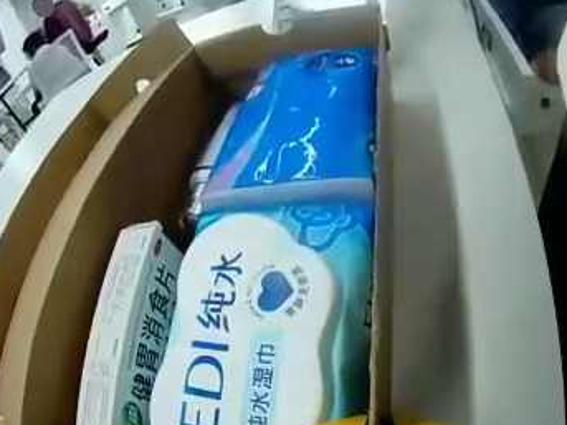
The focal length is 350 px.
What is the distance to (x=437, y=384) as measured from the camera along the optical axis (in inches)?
5.62

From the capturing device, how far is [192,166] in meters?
0.256

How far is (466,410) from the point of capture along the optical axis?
5.08 inches

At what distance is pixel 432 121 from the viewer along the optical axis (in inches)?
9.92

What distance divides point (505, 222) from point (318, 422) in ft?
0.530

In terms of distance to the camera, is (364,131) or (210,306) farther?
(364,131)

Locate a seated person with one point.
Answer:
[57,23]

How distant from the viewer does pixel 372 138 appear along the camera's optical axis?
0.557 ft

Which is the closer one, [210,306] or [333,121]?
[210,306]

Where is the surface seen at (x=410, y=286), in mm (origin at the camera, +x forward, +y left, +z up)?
(179, -69, -40)

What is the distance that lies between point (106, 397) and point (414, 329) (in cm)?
15.7

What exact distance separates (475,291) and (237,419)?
0.450ft

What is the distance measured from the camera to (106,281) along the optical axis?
0.165 metres

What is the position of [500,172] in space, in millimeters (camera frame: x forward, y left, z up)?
(203, -143, 32)

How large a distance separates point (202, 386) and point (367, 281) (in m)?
0.078

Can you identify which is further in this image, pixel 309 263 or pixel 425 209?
pixel 425 209

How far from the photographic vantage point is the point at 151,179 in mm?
216

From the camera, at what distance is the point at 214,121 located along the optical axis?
28.1cm
